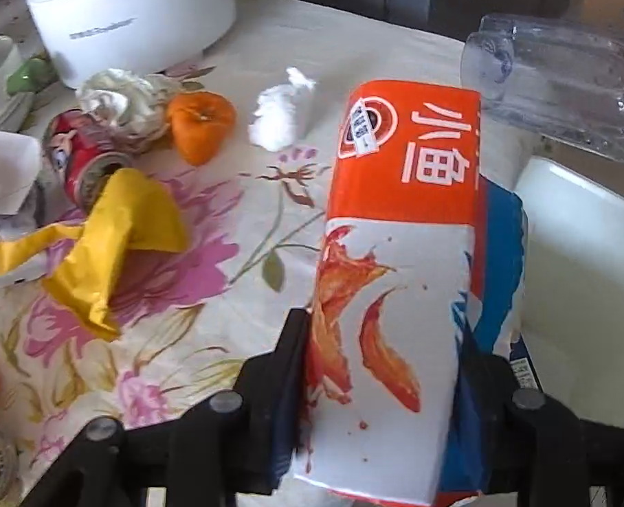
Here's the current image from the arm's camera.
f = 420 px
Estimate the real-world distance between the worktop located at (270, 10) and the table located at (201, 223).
310 millimetres
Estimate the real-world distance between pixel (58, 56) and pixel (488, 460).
442 millimetres
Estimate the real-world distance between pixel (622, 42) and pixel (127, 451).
212 millimetres
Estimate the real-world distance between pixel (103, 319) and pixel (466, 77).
216 millimetres
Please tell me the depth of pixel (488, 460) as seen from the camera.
68 millimetres
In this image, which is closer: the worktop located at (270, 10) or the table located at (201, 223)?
The table
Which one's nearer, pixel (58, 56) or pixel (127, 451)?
Pixel (127, 451)
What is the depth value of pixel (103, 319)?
201 millimetres
